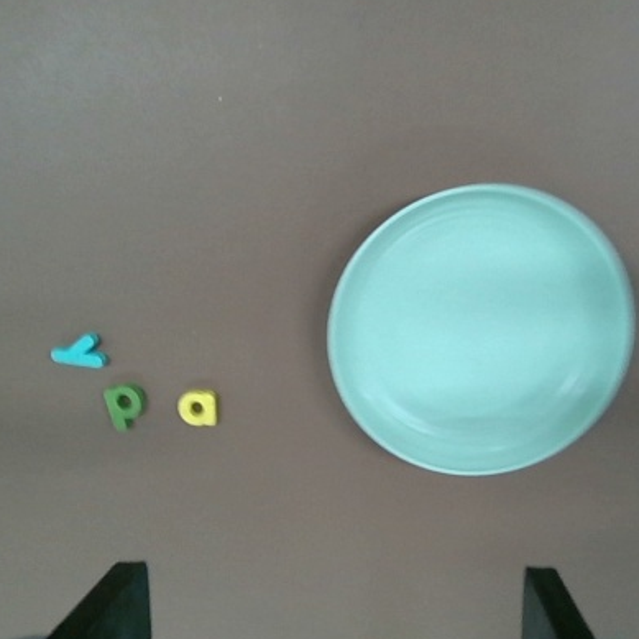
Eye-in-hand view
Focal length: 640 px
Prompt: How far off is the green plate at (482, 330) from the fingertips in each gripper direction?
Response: 81 mm to the right; 40 mm up; 280 mm forward.

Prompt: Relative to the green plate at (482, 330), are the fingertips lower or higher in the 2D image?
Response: Lower.

